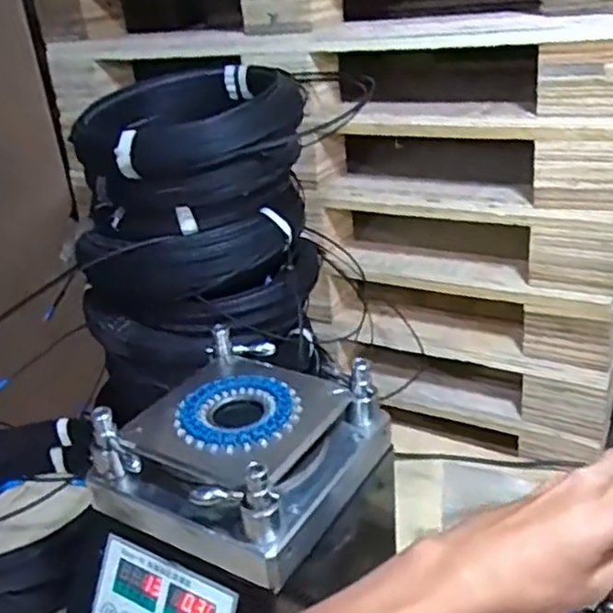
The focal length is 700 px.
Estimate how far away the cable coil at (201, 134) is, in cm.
96.3
